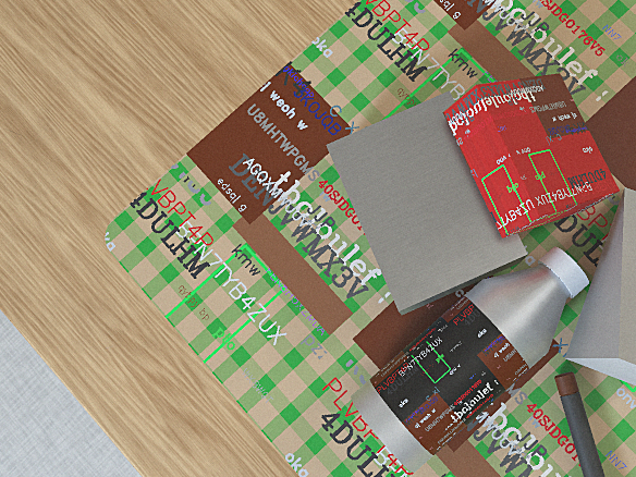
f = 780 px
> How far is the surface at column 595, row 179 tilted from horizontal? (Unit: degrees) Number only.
40
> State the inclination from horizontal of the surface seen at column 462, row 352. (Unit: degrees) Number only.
10
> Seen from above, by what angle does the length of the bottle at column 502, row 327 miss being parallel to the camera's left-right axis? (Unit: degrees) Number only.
40
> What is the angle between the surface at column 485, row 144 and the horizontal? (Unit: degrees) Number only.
50
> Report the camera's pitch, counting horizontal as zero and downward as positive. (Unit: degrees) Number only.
78
